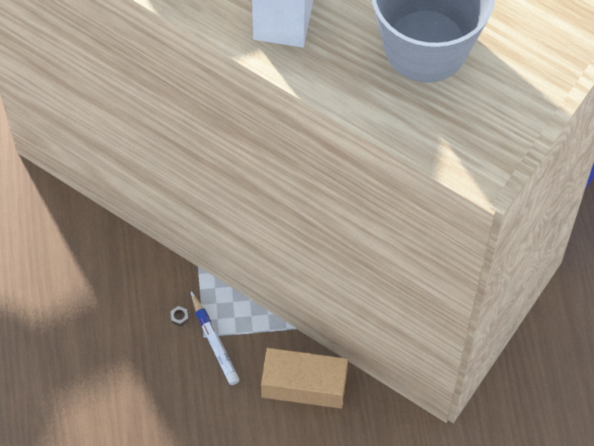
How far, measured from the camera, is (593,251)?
6.268ft

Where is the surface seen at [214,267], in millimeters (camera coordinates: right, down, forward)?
(-79, 43, 1873)

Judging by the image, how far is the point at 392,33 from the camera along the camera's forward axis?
1392 mm

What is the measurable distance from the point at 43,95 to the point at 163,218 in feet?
0.56

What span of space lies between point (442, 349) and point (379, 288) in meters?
0.08

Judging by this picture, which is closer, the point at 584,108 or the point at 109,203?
the point at 584,108

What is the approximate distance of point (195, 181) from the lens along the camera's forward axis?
1721 mm

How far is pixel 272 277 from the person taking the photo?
5.908 feet

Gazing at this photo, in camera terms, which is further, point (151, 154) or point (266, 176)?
point (151, 154)

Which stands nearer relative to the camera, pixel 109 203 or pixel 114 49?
pixel 114 49

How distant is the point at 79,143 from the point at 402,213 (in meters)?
0.43

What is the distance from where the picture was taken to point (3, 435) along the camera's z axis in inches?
71.94

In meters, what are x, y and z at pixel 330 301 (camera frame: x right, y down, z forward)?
(0.030, 0.071, 1.760)

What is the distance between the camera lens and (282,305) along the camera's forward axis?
1846 mm

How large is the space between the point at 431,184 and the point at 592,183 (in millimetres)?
543

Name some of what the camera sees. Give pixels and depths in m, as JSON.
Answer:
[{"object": "box", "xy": [304, 377], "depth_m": 1.813}, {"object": "pencil", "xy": [215, 342], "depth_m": 1.857}]

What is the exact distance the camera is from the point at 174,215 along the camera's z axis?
1.82 meters

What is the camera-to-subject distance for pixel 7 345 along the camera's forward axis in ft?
6.12
